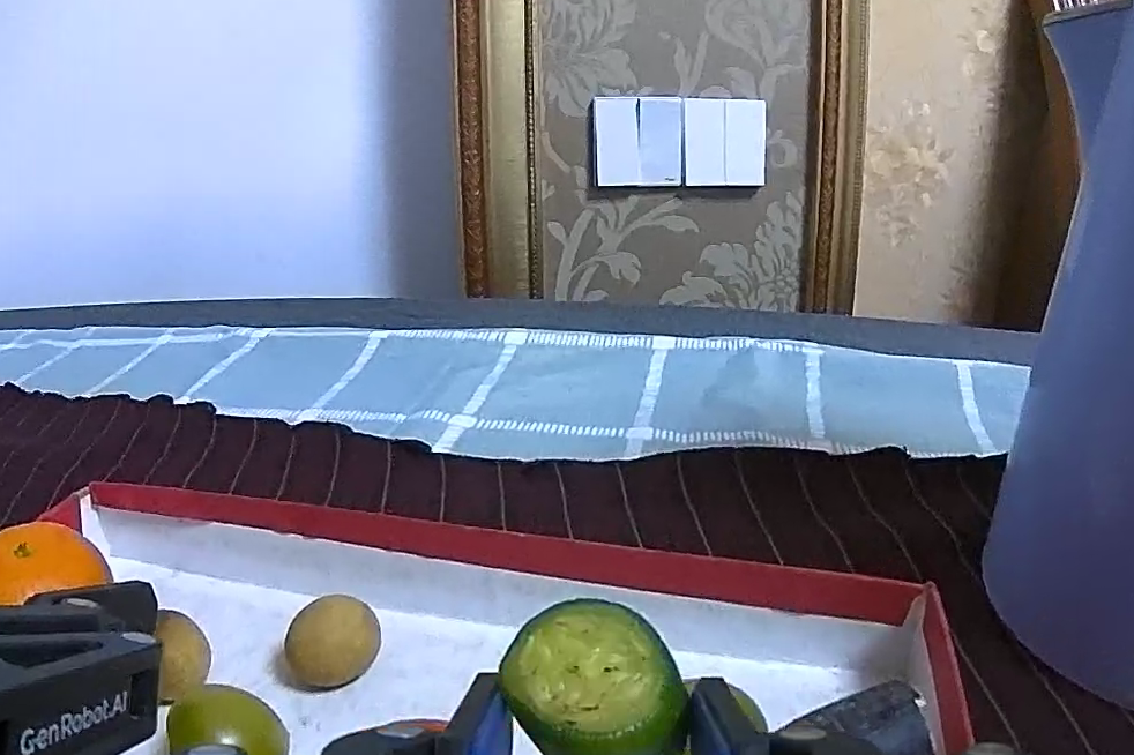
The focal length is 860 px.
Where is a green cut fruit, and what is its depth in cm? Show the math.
Position in the image: (591, 681)
Opposite edges: (539, 746), (663, 643)
Span in the image = √((663 - 539)² + (746 - 643)²) = 161 px
Actual span ≈ 2.6 cm
Distance from the camera = focal length × actual span / span in the image = 860 × 2.6 / 161 = 13.9 cm
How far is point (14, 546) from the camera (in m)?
0.18
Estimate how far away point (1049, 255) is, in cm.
86.6
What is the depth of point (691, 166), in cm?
80.5
